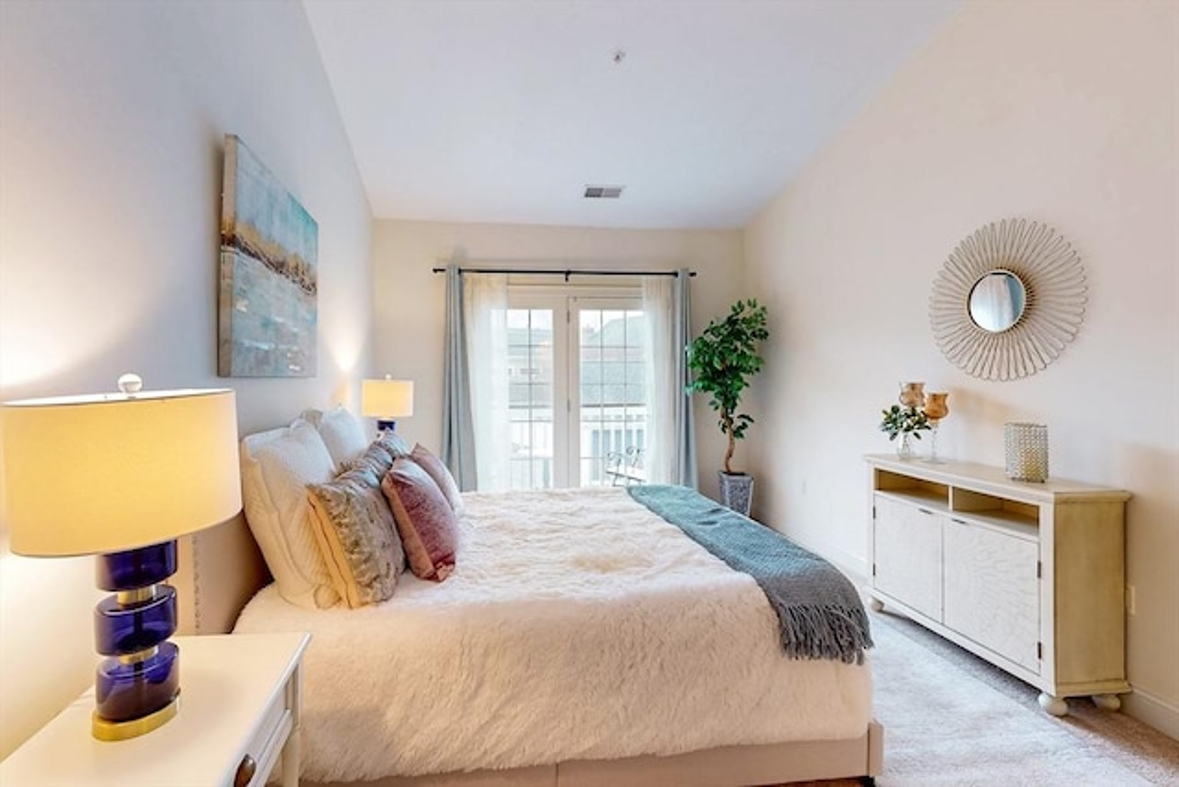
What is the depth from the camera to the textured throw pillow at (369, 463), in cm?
226.2
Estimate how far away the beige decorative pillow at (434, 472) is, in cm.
252.3
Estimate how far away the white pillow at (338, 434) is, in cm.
243.2
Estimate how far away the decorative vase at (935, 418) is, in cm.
286.5
